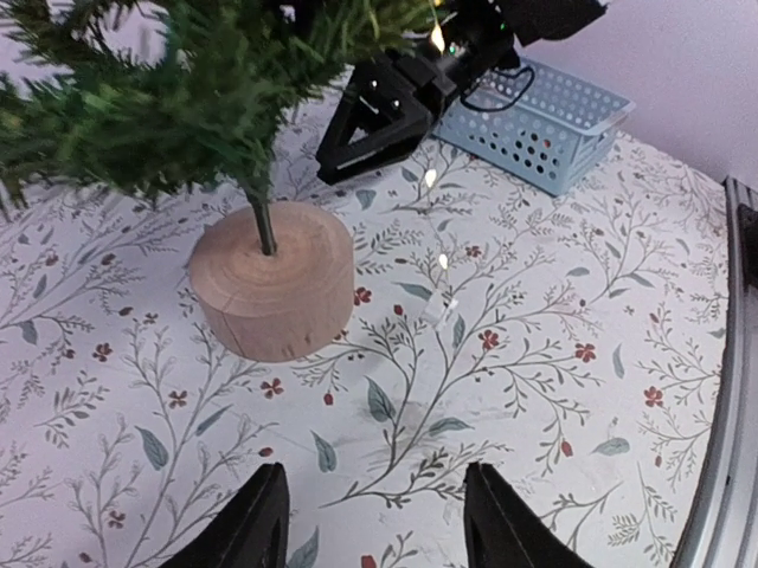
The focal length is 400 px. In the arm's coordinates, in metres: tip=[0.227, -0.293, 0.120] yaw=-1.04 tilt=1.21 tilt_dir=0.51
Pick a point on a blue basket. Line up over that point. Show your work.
Blue basket: pixel (557, 133)
Where the gripper would land: (367, 538)
Error right in the picture ≈ 0.177 m
Error up in the picture ≈ 0.314 m
Picture right, in the arm's axes = (cos(yaw), sin(yaw)) = (cos(-1.04), sin(-1.04)) = (0.506, -0.862)
Picture up, in the arm's axes = (-sin(yaw), cos(yaw)) = (0.862, 0.506)
Move = error right · picture right + error up · picture up = 0.177 · (0.506, -0.862) + 0.314 · (0.862, 0.506) = (0.360, 0.006) m
Goal = tip + move = (0.227, -0.293) + (0.360, 0.006) = (0.587, -0.287) m
Length of the move = √(0.360² + 0.006²) = 0.360 m
Lined up already (within 0.02 m)? 0.360 ≥ 0.02, so no
